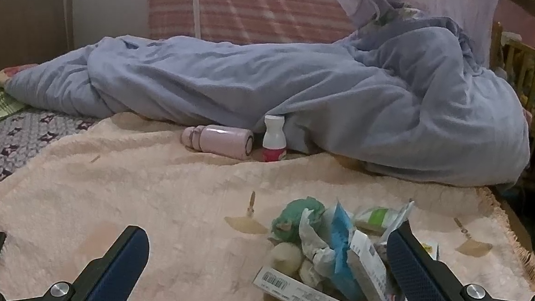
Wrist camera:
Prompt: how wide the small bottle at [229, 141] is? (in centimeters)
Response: Measured across, the small bottle at [229, 141] comes to 6.0 centimeters.

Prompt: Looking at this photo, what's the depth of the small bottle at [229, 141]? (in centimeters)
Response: The depth of the small bottle at [229, 141] is 59.5 centimeters.

